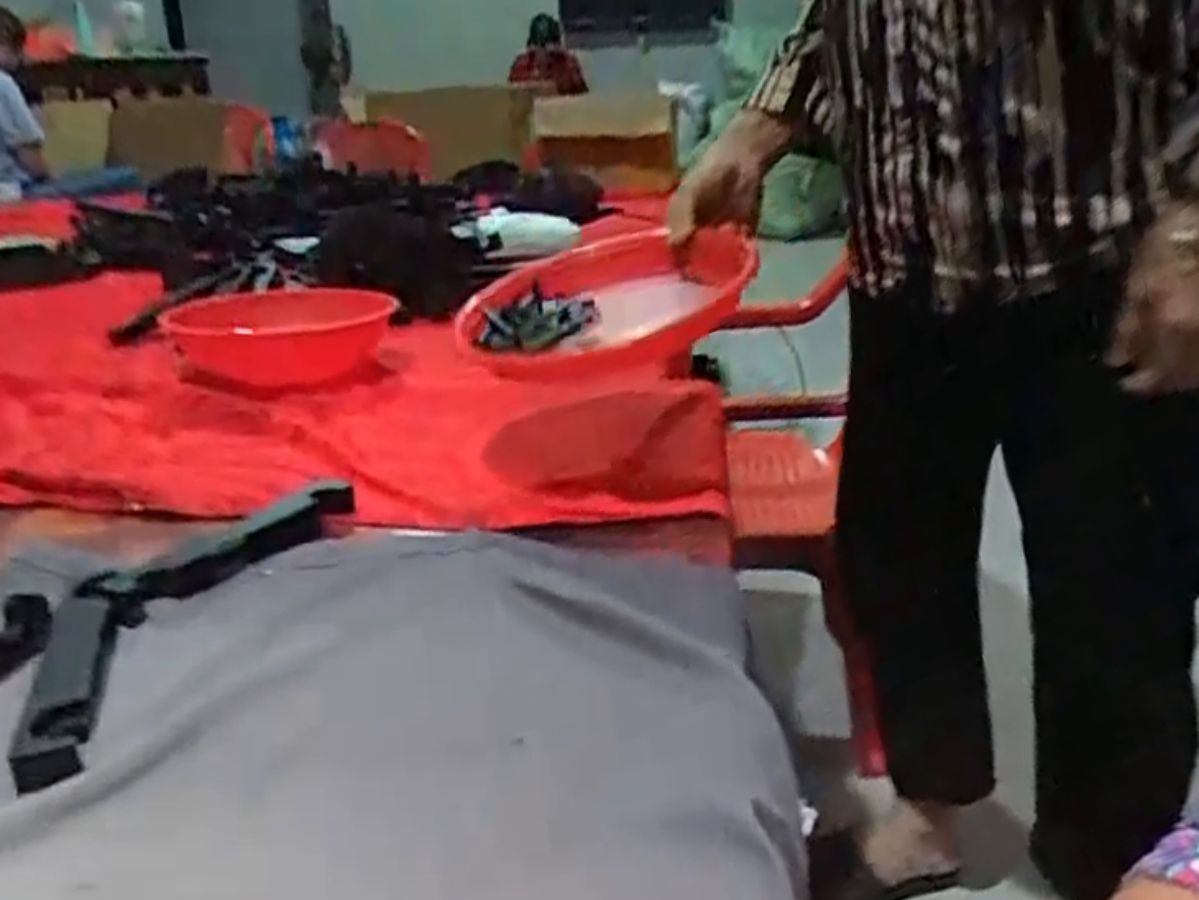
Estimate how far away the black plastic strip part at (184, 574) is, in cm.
65.3
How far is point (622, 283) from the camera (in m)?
0.846
